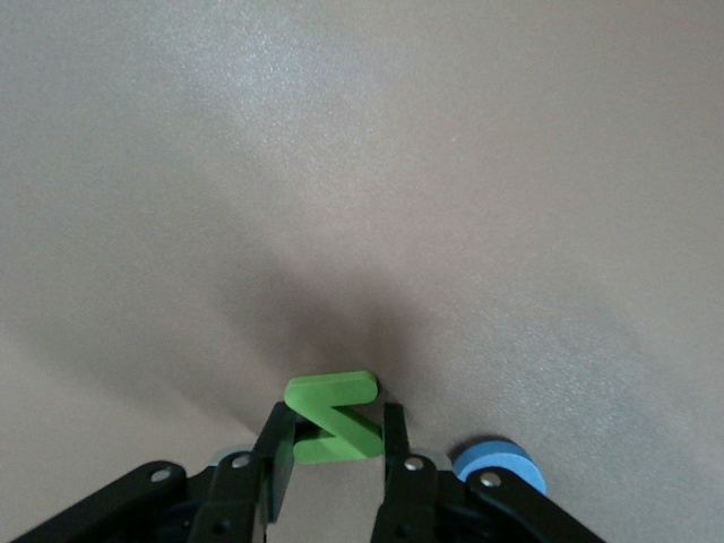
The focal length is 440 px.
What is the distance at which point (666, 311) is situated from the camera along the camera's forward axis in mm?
150

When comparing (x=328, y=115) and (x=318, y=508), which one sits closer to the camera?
(x=328, y=115)

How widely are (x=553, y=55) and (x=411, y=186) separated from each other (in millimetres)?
60

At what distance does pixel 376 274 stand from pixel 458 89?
6.5 centimetres

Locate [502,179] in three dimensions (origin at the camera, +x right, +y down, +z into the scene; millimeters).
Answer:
(45, -32, 143)

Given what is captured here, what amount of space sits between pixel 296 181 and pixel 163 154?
4.5 centimetres

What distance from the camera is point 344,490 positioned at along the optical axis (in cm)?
16.1

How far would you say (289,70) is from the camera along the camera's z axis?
0.455 feet

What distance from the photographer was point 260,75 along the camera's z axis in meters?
0.139

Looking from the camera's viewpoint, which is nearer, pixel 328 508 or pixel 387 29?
pixel 387 29

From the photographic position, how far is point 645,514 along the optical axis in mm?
162

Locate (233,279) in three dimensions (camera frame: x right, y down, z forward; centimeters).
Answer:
(-4.5, 0.1, 14.9)

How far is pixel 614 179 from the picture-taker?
14.3cm

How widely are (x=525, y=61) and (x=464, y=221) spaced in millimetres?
53

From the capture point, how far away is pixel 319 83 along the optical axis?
13.9 cm

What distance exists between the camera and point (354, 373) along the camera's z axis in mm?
151

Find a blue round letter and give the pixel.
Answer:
[497,464]

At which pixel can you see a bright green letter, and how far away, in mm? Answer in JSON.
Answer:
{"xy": [328, 390], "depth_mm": 145}
